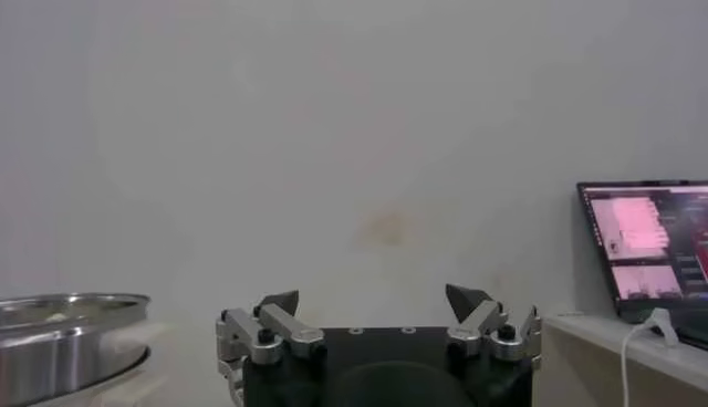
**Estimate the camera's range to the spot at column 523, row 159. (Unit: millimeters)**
707 mm

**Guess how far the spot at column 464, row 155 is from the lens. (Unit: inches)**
27.9 in

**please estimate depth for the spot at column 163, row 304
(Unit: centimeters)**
69.6 cm

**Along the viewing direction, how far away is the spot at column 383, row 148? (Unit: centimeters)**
71.2 cm

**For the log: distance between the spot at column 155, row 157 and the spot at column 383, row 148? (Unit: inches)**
17.9 in

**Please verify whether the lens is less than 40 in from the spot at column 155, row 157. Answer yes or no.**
Yes

